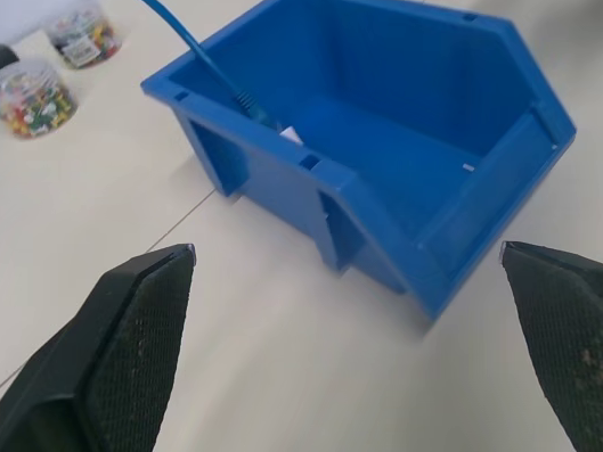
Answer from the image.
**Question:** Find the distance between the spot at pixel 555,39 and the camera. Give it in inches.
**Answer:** 12.1 in

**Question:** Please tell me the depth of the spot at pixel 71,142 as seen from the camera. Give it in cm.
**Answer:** 38.2 cm

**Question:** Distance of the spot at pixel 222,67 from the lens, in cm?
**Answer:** 26.3 cm

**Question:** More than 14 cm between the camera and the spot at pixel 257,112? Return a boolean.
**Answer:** true

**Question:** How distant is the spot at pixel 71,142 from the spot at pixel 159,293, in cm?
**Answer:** 35.6 cm

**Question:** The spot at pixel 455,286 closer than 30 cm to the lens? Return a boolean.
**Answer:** true

